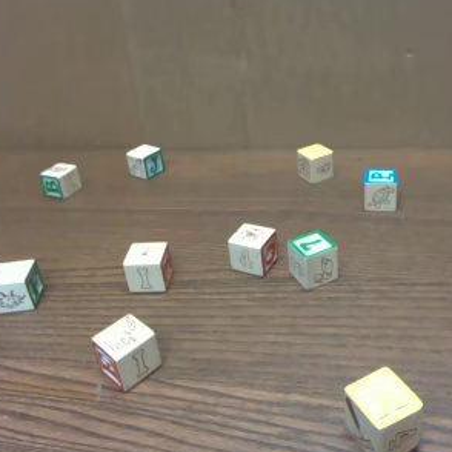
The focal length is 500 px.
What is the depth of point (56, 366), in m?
0.35
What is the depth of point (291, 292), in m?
0.39
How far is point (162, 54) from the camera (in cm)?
63.5
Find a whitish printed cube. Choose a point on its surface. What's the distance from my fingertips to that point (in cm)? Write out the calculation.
Where the fingertips would meet: pixel (242, 367), depth ~ 9.5 cm
Whitish printed cube: pixel (126, 348), depth ~ 31.8 cm
Forward = object depth - fingertip depth = 31.8 - 9.5 = 22.3 cm
Right of the fingertips ~ -7.4 cm
Down from the fingertips ~ 7.0 cm
Distance = sqrt(forward**2 + right**2 + down**2) = sqrt(22.3**2 + (-7.4)**2 + 7.0**2) = 24.5 cm
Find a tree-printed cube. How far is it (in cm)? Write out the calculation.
Pixel: (314, 262)
Edge pixels: (311, 233), (315, 286)
Size in pixels = sqrt((315 - 311)**2 + (286 - 233)**2) = 53 px
Physical size ~ 4.3 cm
Distance = focal length * physical size / size in pixels = 500 * 4.3 / 53 = 40.6 cm
